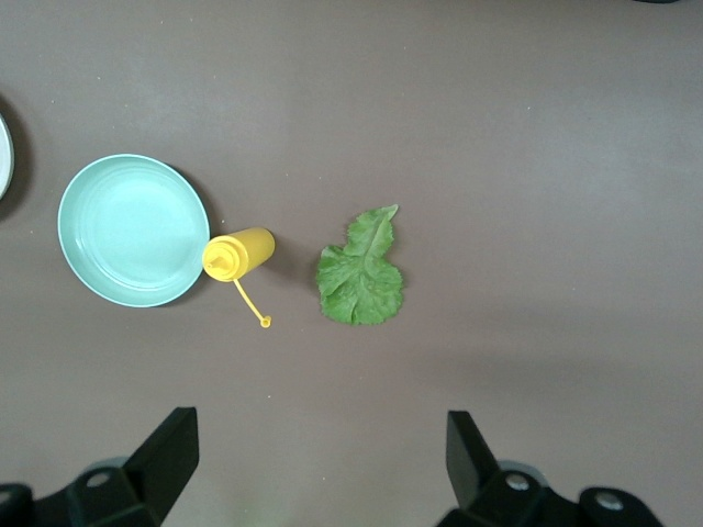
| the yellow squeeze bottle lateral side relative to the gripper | Left |
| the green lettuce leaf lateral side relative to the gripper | Right |
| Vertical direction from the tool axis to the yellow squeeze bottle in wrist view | Up |
